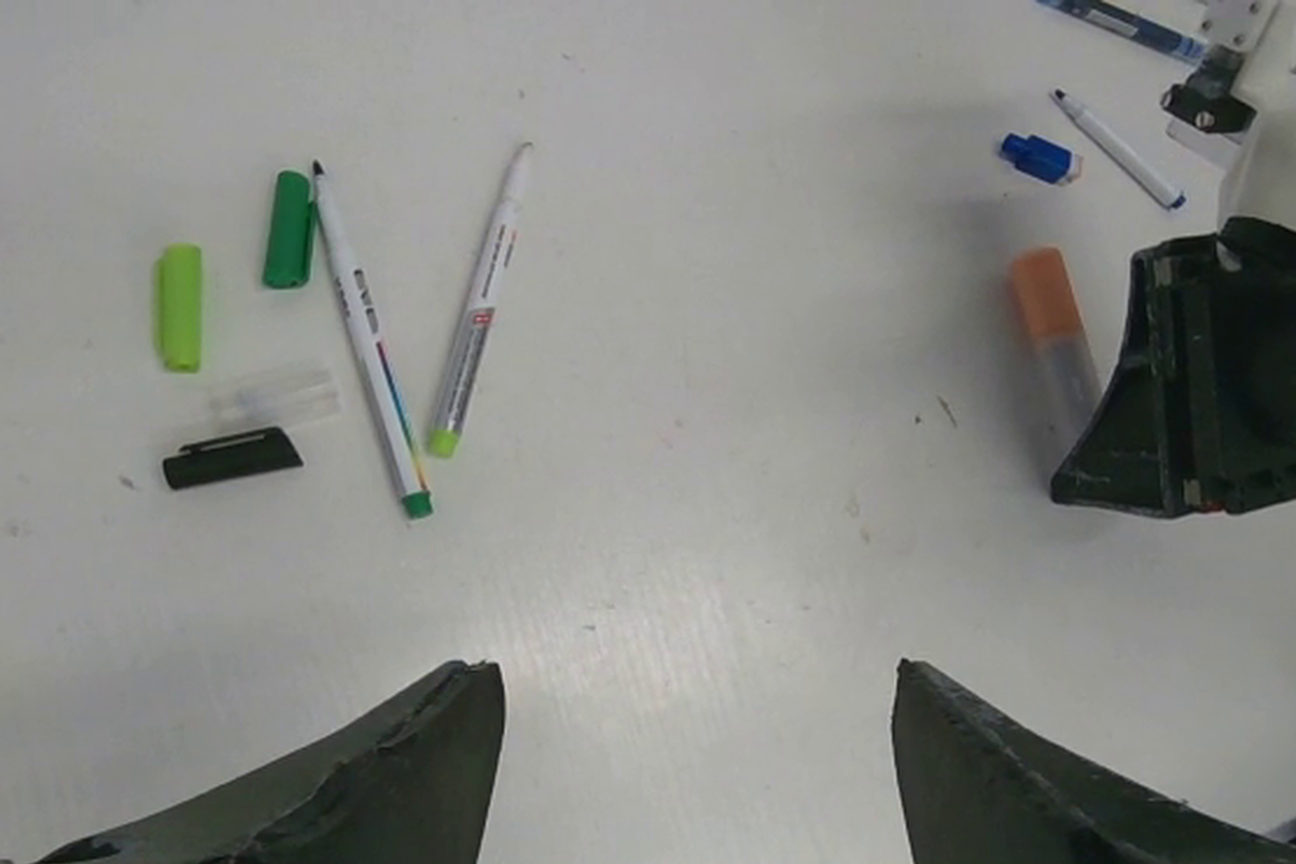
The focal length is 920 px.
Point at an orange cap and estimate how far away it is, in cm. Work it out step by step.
Position in the image: (1042, 281)
Opposite edges: (1032, 253), (1057, 338)
Apparent span = √((1057 - 1032)² + (338 - 253)²) = 89 px
Actual span ≈ 4.1 cm
Depth = focal length · actual span / apparent span = 920 · 4.1 / 89 = 42.4 cm
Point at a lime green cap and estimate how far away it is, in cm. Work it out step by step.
Position in the image: (180, 269)
Opposite edges: (179, 244), (179, 370)
Apparent span = 370 - 244 = 126 px
Actual span ≈ 4.3 cm
Depth = focal length · actual span / apparent span = 920 · 4.3 / 126 = 31.4 cm
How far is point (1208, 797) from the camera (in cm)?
42.5
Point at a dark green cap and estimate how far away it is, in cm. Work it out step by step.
Position in the image: (295, 216)
Opposite edges: (284, 287), (299, 173)
Apparent span = √((299 - 284)² + (287 - 173)²) = 115 px
Actual span ≈ 4.2 cm
Depth = focal length · actual span / apparent span = 920 · 4.2 / 115 = 33.6 cm
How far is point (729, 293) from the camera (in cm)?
37.9
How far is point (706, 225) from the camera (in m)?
0.380
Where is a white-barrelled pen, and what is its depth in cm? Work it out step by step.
Position in the image: (1089, 122)
Opposite edges: (1053, 92), (1180, 206)
Apparent span = √((1180 - 1053)² + (206 - 92)²) = 171 px
Actual span ≈ 8.7 cm
Depth = focal length · actual span / apparent span = 920 · 8.7 / 171 = 46.8 cm
